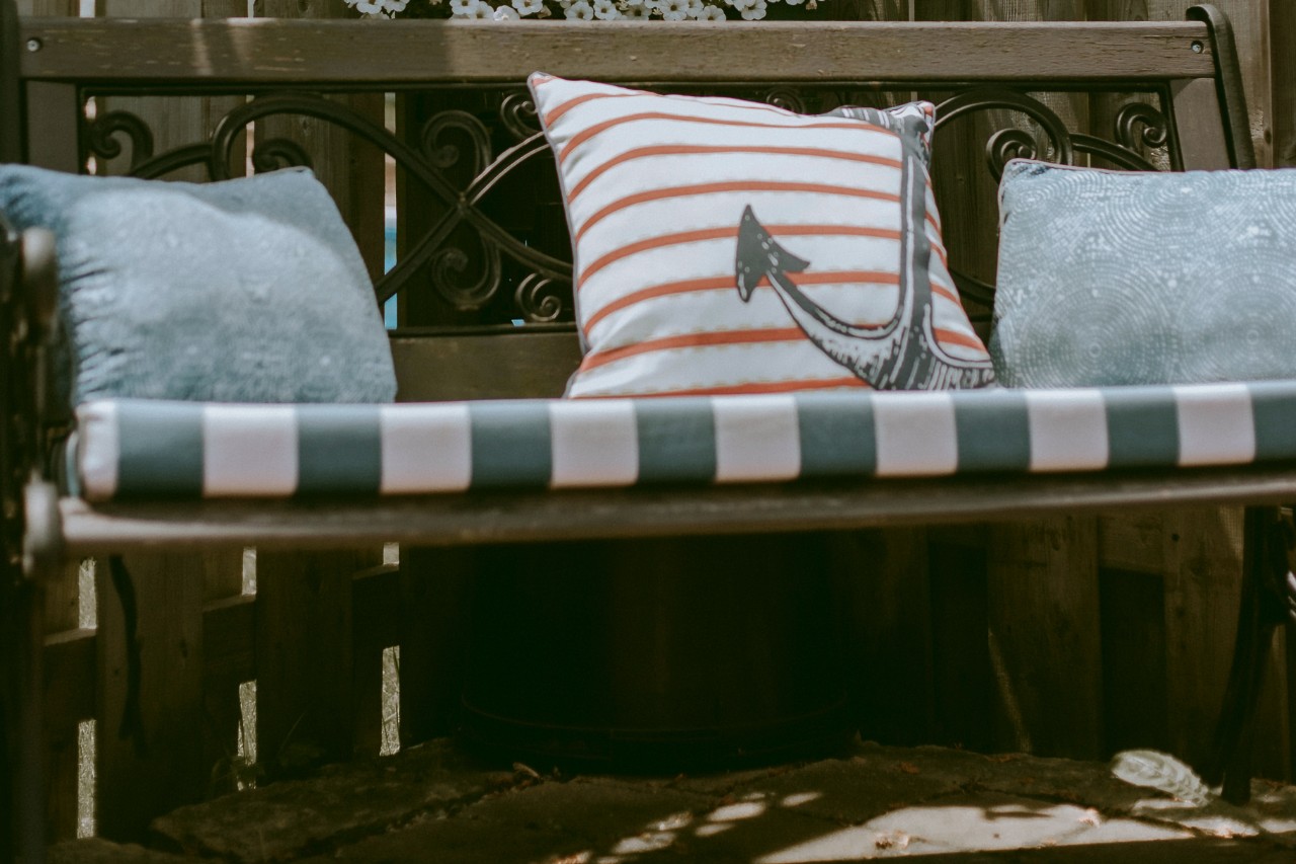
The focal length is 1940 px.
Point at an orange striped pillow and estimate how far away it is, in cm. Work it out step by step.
Pixel: (754, 248)
Opposite edges: (564, 185), (980, 341)
Apparent size = sqrt((980 - 564)**2 + (341 - 185)**2) = 444 px
Actual size ~ 42.0 cm
Depth = focal length * actual size / apparent size = 1940 * 42.0 / 444 = 183.5 cm
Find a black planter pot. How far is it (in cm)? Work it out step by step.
Pixel: (657, 654)
Opposite edges: (471, 657), (840, 650)
Apparent size = sqrt((840 - 471)**2 + (657 - 650)**2) = 369 px
Actual size ~ 39.2 cm
Depth = focal length * actual size / apparent size = 1940 * 39.2 / 369 = 206.1 cm
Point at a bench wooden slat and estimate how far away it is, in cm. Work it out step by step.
Pixel: (602, 55)
Opposite edges: (22, 64), (1211, 55)
Apparent size = sqrt((1211 - 22)**2 + (64 - 55)**2) = 1189 px
Actual size ~ 124.6 cm
Depth = focal length * actual size / apparent size = 1940 * 124.6 / 1189 = 203.3 cm
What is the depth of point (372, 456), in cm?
141.6
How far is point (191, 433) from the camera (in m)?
1.386
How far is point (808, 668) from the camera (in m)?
2.101
